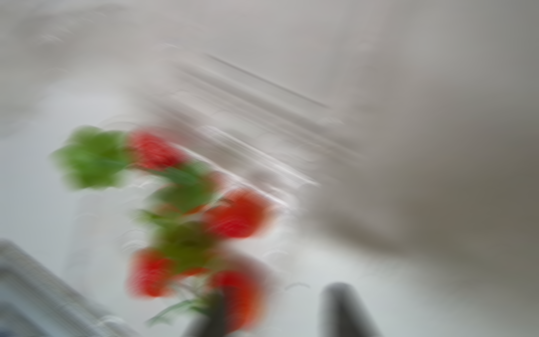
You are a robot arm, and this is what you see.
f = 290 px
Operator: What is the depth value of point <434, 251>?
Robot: 127 mm
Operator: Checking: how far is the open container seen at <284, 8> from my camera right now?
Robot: 124 mm
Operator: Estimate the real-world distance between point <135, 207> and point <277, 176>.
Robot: 88 mm
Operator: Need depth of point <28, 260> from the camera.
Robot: 209 mm
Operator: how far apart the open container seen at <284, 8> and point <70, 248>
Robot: 190 mm
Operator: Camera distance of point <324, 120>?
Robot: 129 mm
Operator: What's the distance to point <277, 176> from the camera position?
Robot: 141 mm
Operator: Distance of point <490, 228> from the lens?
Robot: 119 mm
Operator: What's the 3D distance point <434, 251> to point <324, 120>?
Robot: 71 mm
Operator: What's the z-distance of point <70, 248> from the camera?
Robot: 192 mm
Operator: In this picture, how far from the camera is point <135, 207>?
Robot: 169 mm
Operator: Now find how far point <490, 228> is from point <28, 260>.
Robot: 278 mm
